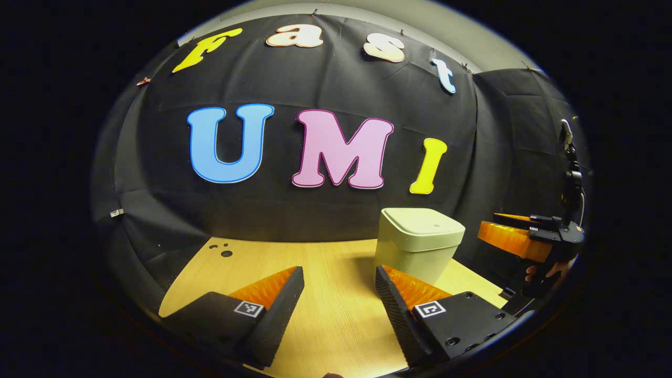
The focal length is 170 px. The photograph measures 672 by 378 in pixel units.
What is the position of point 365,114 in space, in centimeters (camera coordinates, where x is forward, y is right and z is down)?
(54.7, 10.5, -33.5)

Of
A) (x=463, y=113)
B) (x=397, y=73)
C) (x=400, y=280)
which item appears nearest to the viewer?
(x=400, y=280)

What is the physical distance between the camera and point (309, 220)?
0.674 meters

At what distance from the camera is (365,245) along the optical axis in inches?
29.48

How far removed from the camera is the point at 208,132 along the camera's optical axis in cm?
41.4

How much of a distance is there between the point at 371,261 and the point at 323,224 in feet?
0.886

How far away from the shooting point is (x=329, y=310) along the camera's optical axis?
0.367m

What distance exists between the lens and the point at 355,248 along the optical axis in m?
0.724

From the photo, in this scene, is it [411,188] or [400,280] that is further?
[411,188]

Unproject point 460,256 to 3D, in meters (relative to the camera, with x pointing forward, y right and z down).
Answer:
(0.843, 0.843, 0.479)

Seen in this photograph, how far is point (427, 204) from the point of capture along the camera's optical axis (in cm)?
77.9

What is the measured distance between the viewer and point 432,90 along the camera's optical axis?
1.918 ft

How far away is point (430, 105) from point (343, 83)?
0.442 meters

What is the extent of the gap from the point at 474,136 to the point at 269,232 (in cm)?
133.6

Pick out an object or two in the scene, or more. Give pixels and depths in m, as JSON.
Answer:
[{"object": "bin", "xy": [417, 249], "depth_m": 0.327}]

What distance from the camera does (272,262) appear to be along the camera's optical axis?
0.565 metres

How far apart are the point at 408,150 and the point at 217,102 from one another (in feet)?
2.548
